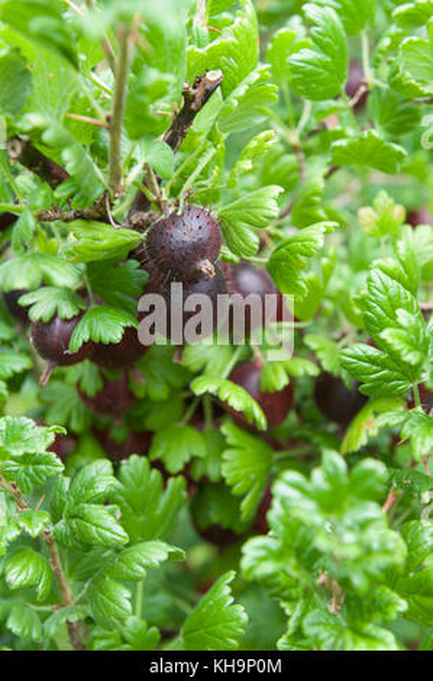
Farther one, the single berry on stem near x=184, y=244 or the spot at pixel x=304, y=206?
the spot at pixel x=304, y=206
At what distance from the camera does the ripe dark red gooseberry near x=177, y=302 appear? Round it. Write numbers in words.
twenty-four centimetres
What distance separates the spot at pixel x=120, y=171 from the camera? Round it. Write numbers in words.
twenty-two centimetres
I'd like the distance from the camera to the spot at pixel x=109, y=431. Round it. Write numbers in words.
thirty centimetres
